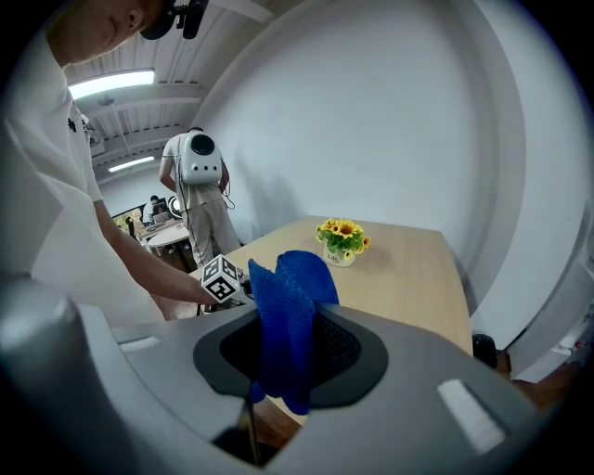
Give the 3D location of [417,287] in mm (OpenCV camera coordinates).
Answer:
(394, 178, 361)

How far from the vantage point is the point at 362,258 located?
552 millimetres

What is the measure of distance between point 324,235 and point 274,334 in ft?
1.45

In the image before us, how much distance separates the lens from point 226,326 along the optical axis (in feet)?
0.20

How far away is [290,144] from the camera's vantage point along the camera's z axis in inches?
38.32

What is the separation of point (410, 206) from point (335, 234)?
583mm

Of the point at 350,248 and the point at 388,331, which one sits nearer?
the point at 388,331

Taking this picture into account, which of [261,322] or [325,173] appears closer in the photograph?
[261,322]

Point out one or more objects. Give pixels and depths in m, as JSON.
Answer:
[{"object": "bright blue fleecy cloth", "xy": [288, 315], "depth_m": 0.079}]

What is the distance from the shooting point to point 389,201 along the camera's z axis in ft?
2.42

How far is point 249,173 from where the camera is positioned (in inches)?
53.28

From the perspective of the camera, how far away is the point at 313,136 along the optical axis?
0.86m

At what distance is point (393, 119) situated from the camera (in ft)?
1.81

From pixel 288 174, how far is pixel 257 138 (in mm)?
502

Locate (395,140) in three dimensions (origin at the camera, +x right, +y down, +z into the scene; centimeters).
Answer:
(54.1, -50.9, 59.3)

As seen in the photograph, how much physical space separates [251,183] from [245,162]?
0.23m

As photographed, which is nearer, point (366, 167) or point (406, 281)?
point (406, 281)

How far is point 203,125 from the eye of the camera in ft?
5.40
